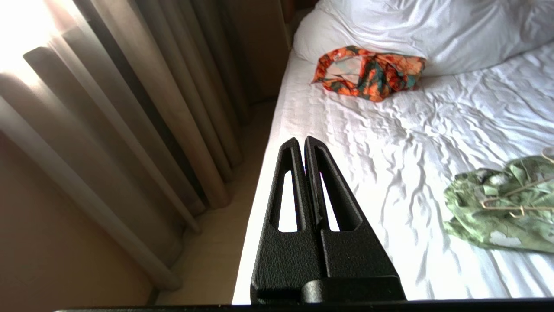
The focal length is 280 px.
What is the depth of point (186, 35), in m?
1.18
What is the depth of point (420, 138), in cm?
85.5
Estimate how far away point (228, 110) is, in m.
1.92
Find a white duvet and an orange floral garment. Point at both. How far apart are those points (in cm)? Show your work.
White duvet: pixel (455, 127), depth ≈ 85.5 cm
Orange floral garment: pixel (360, 73), depth ≈ 107.3 cm
Gap in the image plane ≈ 32.7 cm
Depth gap = 107.3 - 85.5 = 21.8 cm
Total distance = √(gap in the image plane² + depth gap²) = √(32.7² + 21.8²) = 39.3 cm
